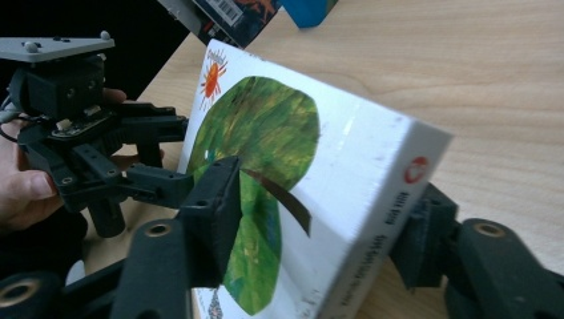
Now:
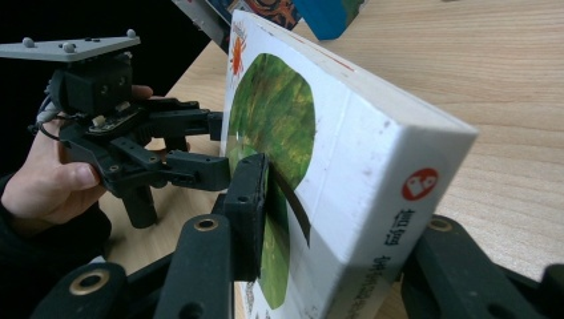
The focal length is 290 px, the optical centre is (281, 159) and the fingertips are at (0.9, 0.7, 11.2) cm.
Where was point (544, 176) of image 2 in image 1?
[528, 156]
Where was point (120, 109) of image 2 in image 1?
[89, 113]
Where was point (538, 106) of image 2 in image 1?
[520, 86]
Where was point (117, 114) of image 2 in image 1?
[86, 118]
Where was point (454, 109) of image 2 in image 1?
[436, 93]
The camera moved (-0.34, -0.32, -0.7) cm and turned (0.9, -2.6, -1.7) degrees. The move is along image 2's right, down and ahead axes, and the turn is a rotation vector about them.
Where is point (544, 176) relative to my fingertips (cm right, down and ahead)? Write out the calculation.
Match in image 1: (528, 156)
Lens distortion: small
With the camera's turn undone = (528, 156) rotated by (-0.9, 2.6, 1.7) degrees = (552, 168)
Disparity in x = 552 - 544 = 8 px, too small to triangulate
Depth by eye ~ 11.1 cm
Right of the camera = (x - centre x) * depth / focal length = (544 - 281) * 11.1 / 290 = 10.1 cm
Down from the camera = (y - centre y) * depth / focal length = (176 - 159) * 11.1 / 290 = 0.7 cm
From the fingertips = (right, down, depth) - fingertips = (10.1, 0.7, 11.1) - (0.9, 0.7, 11.2) = (9.2, 0.0, -0.1) cm
If I closed now, would that point be between the fingertips? no
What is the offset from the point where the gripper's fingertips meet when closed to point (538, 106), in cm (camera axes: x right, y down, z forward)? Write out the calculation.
Match in image 1: (520, 86)
Lens distortion: small, but the parallax is too slight for a reliable depth
Depth by eye ~ 12.6 cm
Right of the camera = (x - centre x) * depth / focal length = (538 - 281) * 12.6 / 290 = 11.2 cm
Down from the camera = (y - centre y) * depth / focal length = (106 - 159) * 12.6 / 290 = -2.3 cm
From the fingertips = (right, down, depth) - fingertips = (11.2, -2.3, 12.6) - (0.9, 0.7, 11.2) = (10.3, -3.0, 1.4) cm
If I closed now, would that point be between the fingertips? no
